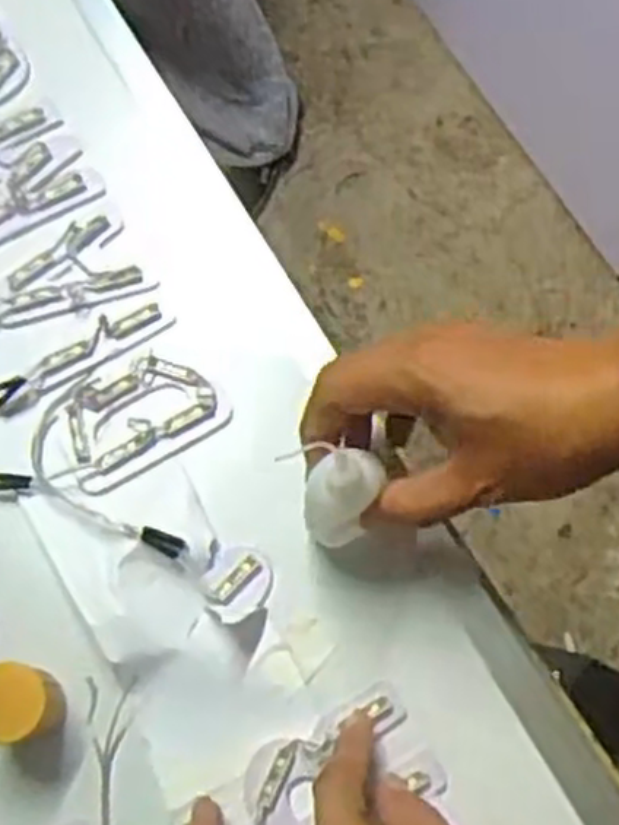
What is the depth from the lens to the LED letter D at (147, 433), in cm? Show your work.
Edges: (62, 474), (216, 389)
True size across the line of sight ≈ 8.9 cm
Size in pixels = √((216 - 62)² + (474 - 389)²) = 176 px
Focal length ≈ 1070 px
Depth = focal length × true size / size in pixels = 1070 × 8.9 / 176 = 54.1 cm
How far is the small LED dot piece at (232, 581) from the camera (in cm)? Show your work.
Edges: (235, 546), (235, 624)
True size across the line of sight ≈ 3.7 cm
Size in pixels = 624 - 546 = 78 px
Depth = focal length × true size / size in pixels = 1070 × 3.7 / 78 = 50.8 cm
